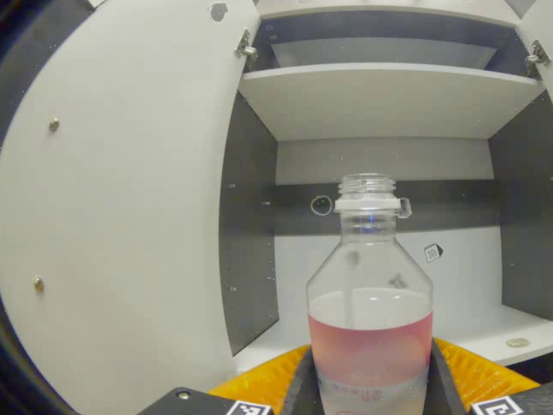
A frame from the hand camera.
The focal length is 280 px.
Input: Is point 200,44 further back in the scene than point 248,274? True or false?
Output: false
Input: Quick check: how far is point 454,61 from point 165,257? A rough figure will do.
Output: The real-world distance between point 454,61 and point 165,257 is approximately 0.65 m.
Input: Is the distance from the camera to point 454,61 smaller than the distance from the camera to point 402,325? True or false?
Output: false
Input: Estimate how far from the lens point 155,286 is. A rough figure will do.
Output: The z-distance from the camera to point 155,286 is 0.21 m.
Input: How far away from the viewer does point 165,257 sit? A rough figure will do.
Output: In camera coordinates, point 165,257 has a depth of 0.23 m.
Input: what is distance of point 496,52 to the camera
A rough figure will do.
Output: Looking through the camera, point 496,52 is about 0.35 m away.
